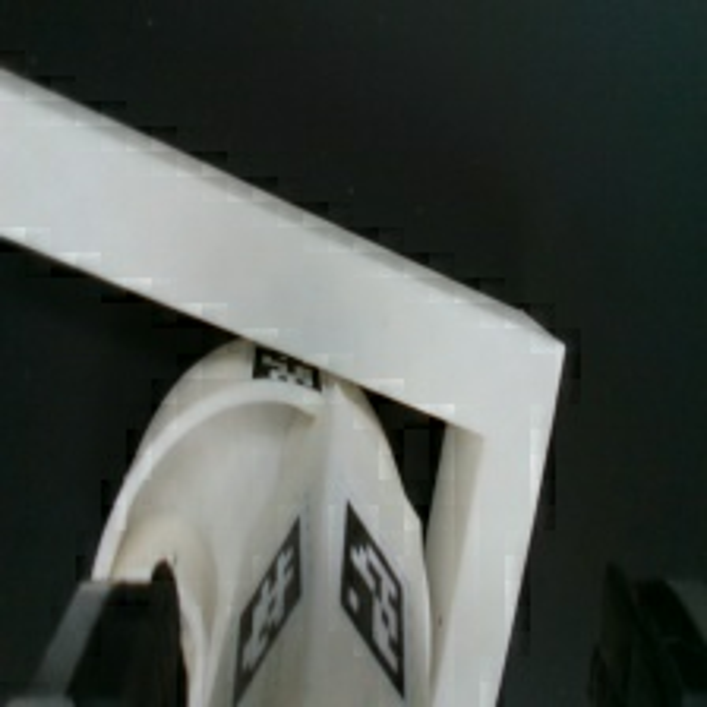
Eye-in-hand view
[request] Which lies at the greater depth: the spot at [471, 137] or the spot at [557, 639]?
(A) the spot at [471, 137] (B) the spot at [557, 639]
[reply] B
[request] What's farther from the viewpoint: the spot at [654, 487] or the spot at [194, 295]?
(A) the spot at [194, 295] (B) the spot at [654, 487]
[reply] B
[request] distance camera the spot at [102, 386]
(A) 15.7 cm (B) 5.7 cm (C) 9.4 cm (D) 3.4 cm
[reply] A
